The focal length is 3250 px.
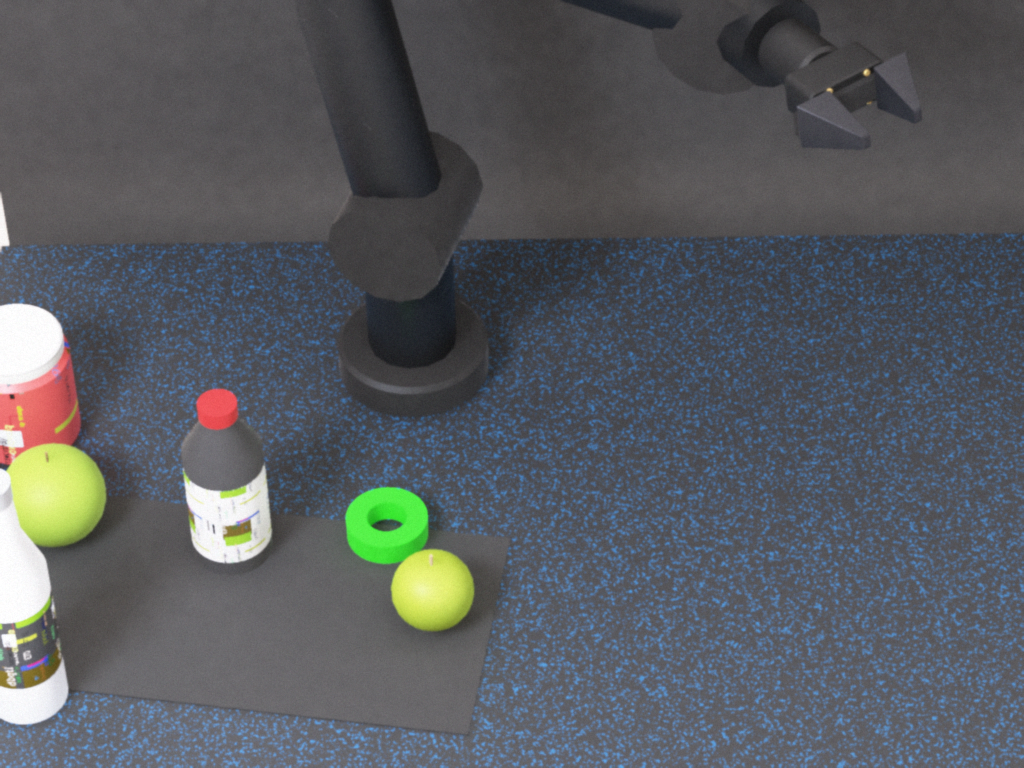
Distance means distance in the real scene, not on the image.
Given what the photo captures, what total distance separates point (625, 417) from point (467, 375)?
0.134m

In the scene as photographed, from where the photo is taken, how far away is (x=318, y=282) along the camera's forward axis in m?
2.786

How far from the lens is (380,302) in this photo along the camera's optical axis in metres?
2.619

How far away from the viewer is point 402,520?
257.9 centimetres

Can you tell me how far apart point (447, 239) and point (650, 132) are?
350 millimetres

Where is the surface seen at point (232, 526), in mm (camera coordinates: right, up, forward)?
(-216, -110, 2506)

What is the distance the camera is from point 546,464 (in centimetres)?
262.7

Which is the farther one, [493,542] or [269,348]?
[269,348]

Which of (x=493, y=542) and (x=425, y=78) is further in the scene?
(x=425, y=78)

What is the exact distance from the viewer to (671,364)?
8.882ft

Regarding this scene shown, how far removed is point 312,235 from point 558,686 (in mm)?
626

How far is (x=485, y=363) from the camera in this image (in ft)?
8.805

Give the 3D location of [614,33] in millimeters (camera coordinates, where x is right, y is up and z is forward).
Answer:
(87, 298, 2761)

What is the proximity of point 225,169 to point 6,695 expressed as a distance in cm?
62.8

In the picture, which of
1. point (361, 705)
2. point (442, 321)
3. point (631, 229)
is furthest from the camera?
point (631, 229)

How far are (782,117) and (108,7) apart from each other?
0.589 meters

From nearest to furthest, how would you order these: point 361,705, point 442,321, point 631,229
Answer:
point 361,705 → point 442,321 → point 631,229

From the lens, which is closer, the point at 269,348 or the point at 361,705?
the point at 361,705

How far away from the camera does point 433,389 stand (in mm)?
2645

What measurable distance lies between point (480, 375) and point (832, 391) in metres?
0.291

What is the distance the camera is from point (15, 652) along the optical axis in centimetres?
238.3

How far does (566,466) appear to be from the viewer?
8.613 feet

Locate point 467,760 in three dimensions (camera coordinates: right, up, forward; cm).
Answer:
(-3.3, -28.0, 241.1)
